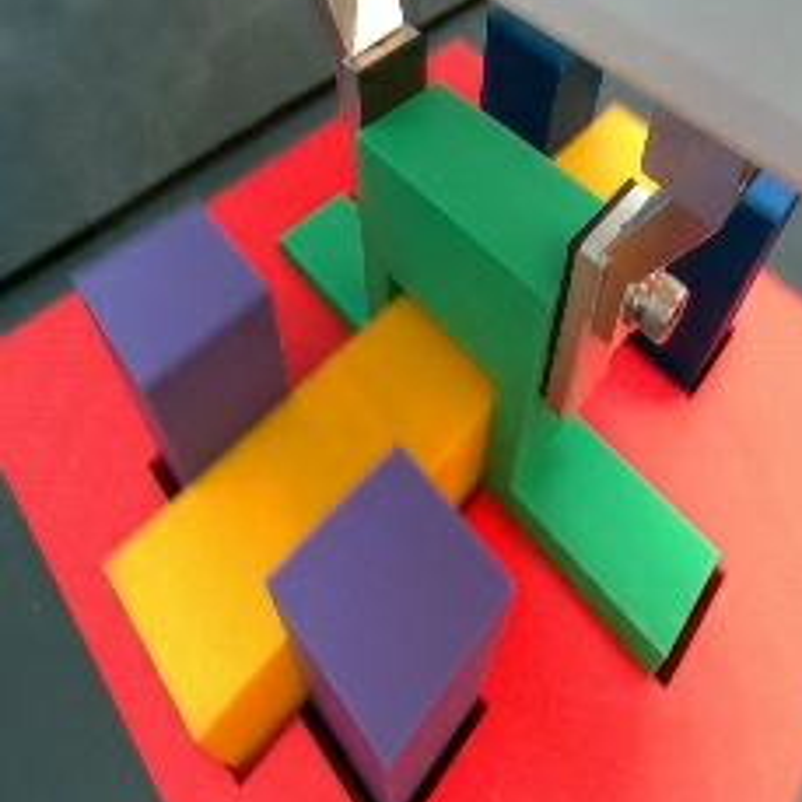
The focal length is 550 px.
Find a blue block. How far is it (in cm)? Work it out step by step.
Location: (534, 85)
Endpoints: (485, 53), (587, 121)
Size in the image = sqrt((587 - 485)^2 + (121 - 53)^2) = 123 px
Actual size ≈ 4.0 cm
Distance = focal length * actual size / size in the image = 550 * 4.0 / 123 = 17.9 cm
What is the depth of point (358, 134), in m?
0.136
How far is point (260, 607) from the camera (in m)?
0.111
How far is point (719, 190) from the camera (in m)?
0.087
